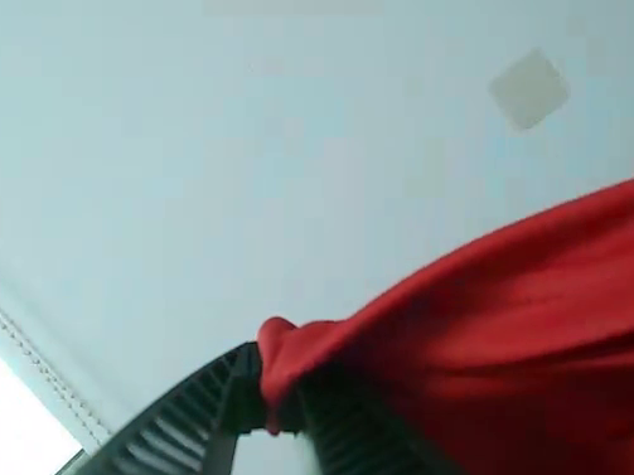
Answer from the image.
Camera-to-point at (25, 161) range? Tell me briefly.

657 millimetres or so.

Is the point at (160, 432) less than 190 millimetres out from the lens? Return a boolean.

true

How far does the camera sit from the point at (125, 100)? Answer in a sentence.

It's roughly 636 millimetres from the lens.

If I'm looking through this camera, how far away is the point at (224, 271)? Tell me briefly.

About 643 millimetres.

